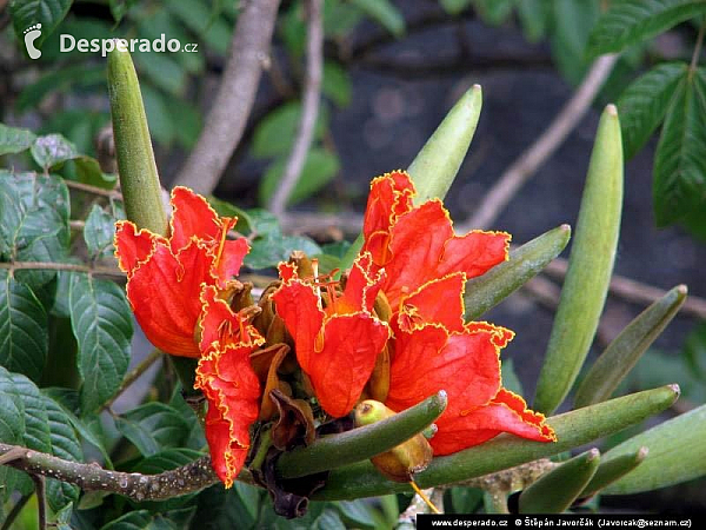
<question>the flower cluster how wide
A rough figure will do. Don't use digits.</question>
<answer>twenty centimetres</answer>
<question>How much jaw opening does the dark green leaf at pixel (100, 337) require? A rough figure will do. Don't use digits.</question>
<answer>three centimetres</answer>
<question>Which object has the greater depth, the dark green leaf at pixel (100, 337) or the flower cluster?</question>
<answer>the dark green leaf</answer>
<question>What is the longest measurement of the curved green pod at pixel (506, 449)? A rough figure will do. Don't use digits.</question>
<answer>nineteen centimetres</answer>
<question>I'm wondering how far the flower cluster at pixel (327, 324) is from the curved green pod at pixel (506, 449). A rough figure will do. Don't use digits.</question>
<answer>eleven centimetres</answer>
